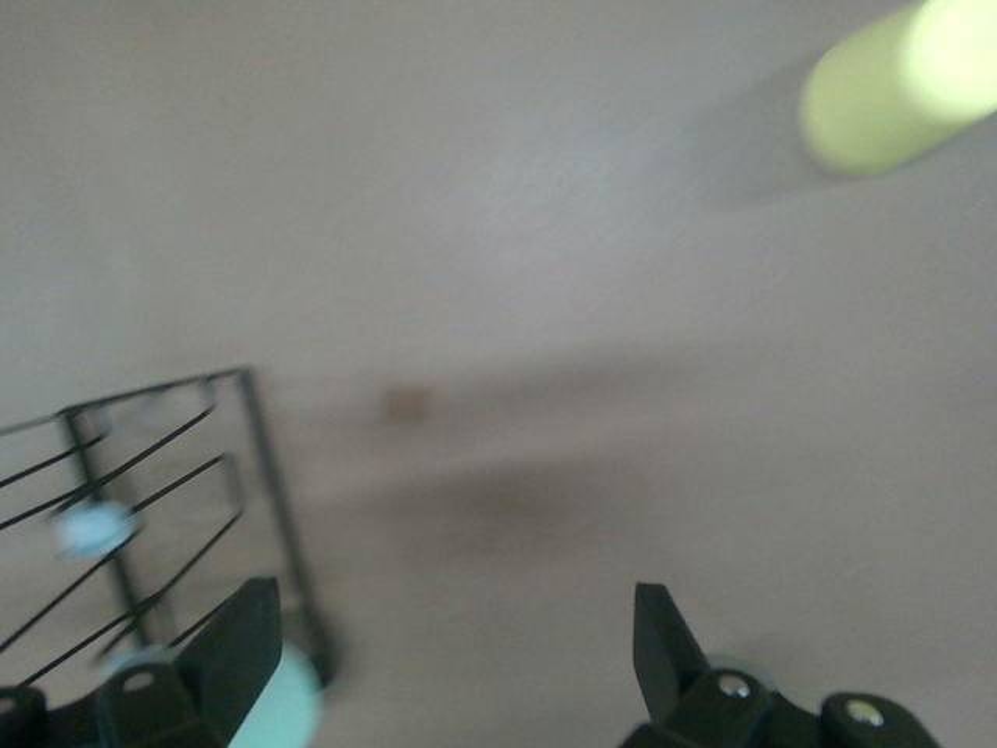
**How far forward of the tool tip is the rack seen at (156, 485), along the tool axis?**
About 24.0 centimetres

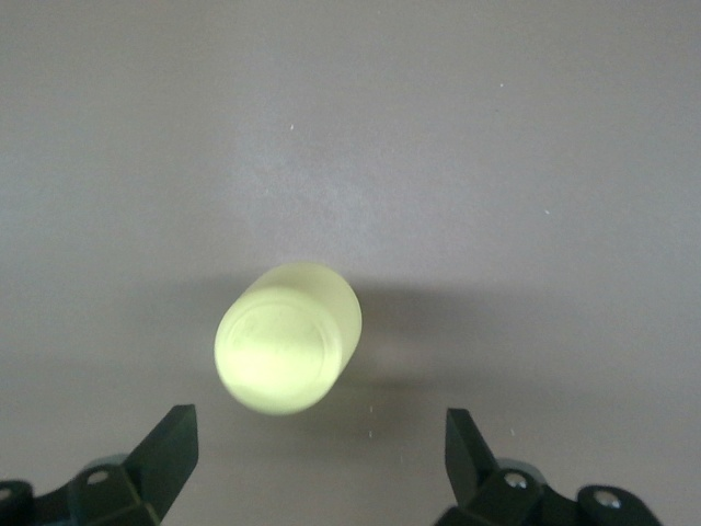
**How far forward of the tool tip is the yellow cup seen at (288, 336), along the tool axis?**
About 2.3 centimetres

